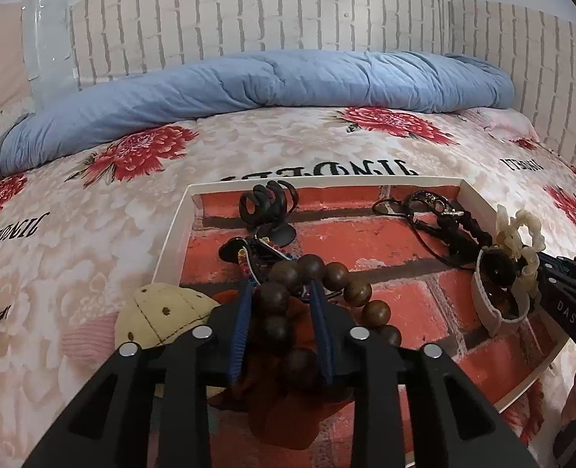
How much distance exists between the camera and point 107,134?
45.9 centimetres

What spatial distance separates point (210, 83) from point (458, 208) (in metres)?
0.561

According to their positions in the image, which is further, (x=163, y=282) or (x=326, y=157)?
(x=326, y=157)

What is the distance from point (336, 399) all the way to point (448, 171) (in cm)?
36.7

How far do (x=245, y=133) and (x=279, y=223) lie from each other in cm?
28.4

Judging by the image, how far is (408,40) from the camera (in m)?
0.812

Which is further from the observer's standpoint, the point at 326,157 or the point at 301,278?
the point at 326,157

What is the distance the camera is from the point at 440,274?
184 millimetres

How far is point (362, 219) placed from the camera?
238 millimetres

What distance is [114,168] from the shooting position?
345 mm

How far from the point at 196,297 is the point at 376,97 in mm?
677

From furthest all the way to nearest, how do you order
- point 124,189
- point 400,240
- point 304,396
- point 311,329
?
point 124,189 → point 400,240 → point 311,329 → point 304,396

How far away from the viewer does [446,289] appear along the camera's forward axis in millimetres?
172

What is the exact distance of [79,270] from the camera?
0.179m

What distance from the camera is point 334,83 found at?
21.14 inches

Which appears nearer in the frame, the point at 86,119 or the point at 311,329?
the point at 311,329

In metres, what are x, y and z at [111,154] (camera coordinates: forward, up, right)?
(0.400, 0.165, -0.371)

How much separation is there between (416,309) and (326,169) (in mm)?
210

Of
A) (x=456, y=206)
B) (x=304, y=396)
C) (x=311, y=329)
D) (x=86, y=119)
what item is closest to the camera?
(x=304, y=396)

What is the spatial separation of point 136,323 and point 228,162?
11.32 inches

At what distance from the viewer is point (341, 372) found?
0.066 m

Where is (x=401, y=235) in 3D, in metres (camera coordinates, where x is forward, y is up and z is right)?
(0.221, -0.002, 0.110)

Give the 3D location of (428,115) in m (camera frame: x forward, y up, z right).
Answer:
(0.602, 0.357, 0.437)
